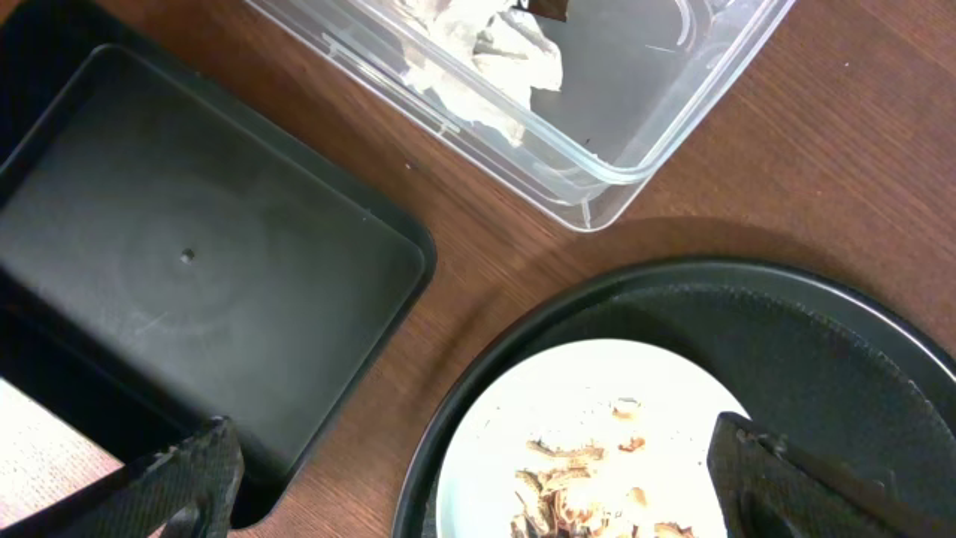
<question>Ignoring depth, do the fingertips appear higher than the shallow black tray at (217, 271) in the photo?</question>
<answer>No.</answer>
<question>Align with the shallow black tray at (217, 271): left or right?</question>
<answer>Left.</answer>
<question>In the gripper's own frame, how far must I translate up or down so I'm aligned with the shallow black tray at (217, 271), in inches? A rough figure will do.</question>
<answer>Down: 2 in.</answer>
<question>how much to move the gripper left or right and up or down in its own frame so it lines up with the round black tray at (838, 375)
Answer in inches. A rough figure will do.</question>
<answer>Right: 8 in, down: 4 in.</answer>
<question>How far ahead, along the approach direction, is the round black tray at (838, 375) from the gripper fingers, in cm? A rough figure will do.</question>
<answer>16 cm.</answer>
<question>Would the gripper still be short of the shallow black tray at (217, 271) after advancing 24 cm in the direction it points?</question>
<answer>No.</answer>
